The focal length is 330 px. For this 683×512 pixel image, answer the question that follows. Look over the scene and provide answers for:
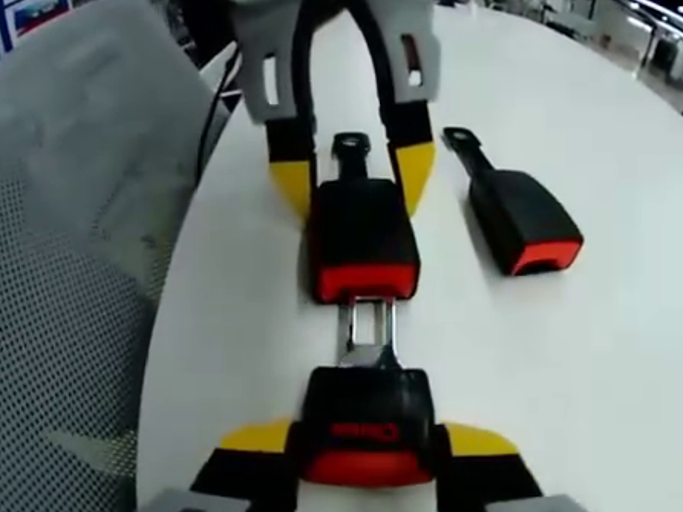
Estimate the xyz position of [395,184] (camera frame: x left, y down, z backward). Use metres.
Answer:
(-0.030, -0.040, -0.177)

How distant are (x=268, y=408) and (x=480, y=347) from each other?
103 millimetres

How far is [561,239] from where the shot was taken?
0.14 metres

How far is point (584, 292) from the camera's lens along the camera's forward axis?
157 millimetres

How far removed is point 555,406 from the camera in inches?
4.66

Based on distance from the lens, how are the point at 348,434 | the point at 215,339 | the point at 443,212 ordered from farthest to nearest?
1. the point at 443,212
2. the point at 215,339
3. the point at 348,434

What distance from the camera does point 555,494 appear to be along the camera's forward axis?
0.09 m

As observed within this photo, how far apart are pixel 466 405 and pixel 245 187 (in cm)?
19.7

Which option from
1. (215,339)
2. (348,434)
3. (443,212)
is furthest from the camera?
(443,212)

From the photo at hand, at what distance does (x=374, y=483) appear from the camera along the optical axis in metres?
0.10

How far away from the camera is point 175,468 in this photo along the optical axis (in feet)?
0.36

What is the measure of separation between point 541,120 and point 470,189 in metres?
0.21

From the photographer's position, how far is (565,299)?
0.508ft

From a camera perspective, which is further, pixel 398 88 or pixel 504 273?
pixel 504 273

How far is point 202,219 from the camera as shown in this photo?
20.7 centimetres

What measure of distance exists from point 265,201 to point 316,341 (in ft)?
0.35

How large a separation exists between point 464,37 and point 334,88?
17.79 inches

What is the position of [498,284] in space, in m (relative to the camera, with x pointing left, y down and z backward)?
(-0.086, 0.014, -0.164)

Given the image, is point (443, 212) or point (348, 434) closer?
point (348, 434)

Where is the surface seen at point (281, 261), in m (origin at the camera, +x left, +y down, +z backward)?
(0.034, 0.003, -0.181)

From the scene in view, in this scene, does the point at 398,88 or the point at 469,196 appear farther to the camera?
the point at 469,196

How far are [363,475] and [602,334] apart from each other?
6.03 inches

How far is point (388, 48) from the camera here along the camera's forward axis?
0.424ft
